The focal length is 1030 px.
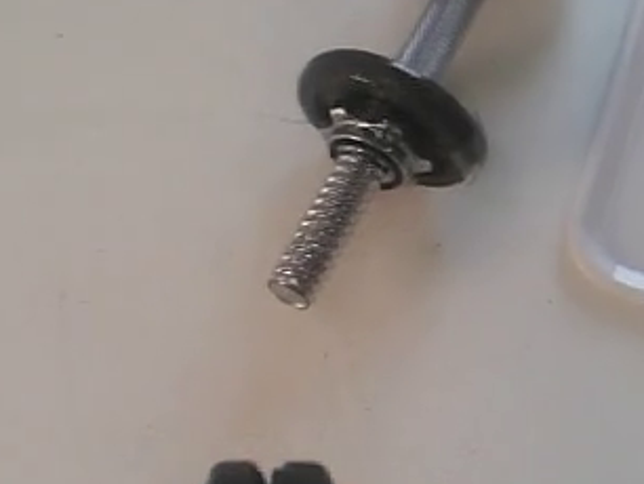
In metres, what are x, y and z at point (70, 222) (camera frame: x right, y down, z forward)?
(-0.128, -0.010, 0.521)

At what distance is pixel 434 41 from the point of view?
504mm

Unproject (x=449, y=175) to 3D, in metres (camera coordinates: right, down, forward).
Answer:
(0.059, -0.031, 0.486)

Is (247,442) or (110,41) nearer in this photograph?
(247,442)

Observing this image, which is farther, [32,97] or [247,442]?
[32,97]

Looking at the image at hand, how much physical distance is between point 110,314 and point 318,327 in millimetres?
102

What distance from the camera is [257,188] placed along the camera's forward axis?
1.752ft

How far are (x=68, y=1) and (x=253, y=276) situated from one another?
0.20 m

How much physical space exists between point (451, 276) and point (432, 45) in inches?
4.38

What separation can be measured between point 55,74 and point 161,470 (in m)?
0.23

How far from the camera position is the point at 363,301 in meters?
0.50

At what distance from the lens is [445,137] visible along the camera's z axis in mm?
463

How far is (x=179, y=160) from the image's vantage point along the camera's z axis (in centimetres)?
54.0

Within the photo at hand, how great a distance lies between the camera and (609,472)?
46.2 centimetres

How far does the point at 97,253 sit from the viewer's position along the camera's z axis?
514 mm

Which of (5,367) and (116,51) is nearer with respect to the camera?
(5,367)

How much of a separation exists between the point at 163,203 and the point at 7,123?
0.10 m

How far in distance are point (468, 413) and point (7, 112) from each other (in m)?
0.29

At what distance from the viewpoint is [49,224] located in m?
0.52

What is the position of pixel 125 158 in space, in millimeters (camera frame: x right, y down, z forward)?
(-104, -44, 540)

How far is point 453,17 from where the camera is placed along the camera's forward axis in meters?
0.51
